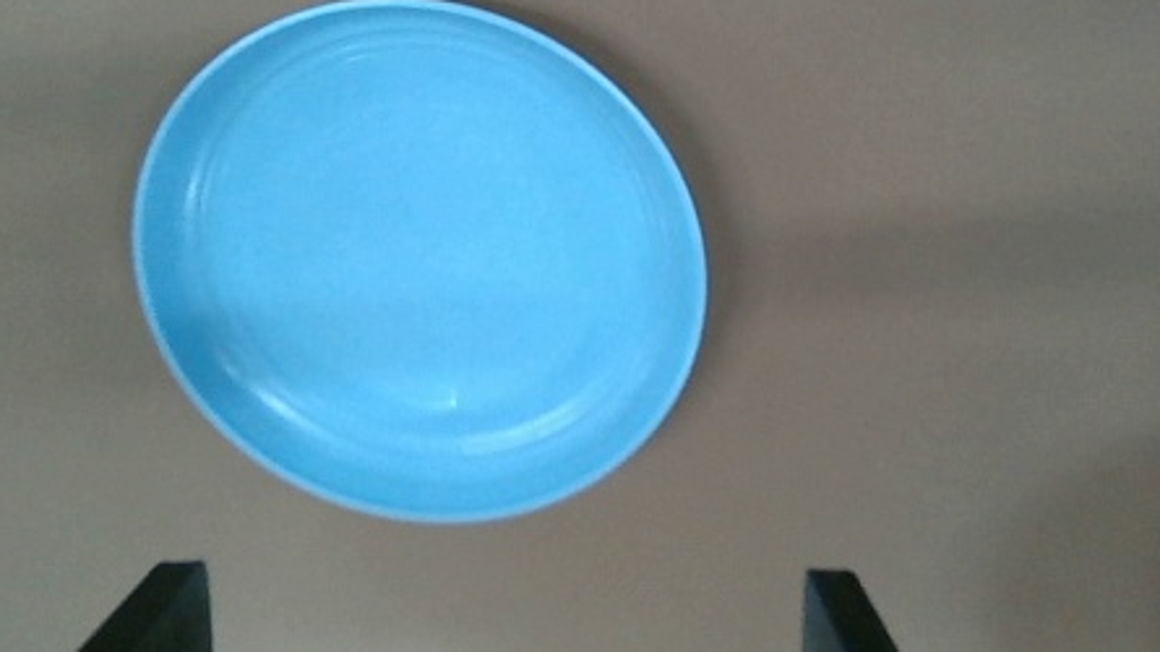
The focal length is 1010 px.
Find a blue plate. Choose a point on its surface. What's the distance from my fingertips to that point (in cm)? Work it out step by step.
Where the fingertips would meet: pixel (516, 593), depth ≈ 16.4 cm
Blue plate: pixel (423, 246), depth ≈ 36.3 cm
Forward = object depth − fingertip depth = 36.3 − 16.4 = 19.9 cm
Right of the fingertips ≈ -4.6 cm
Down from the fingertips ≈ -5.2 cm
Distance = √(forward² + right² + down²) = √(19.9² + (-4.6)² + (-5.2)²) = 21.1 cm
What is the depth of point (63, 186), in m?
0.373
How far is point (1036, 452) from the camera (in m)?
0.392
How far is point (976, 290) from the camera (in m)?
0.367
